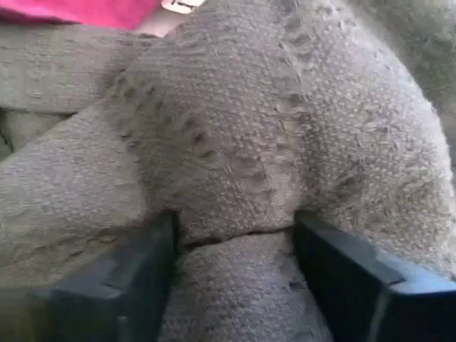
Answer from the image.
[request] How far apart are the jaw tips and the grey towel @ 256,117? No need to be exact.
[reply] 4 cm
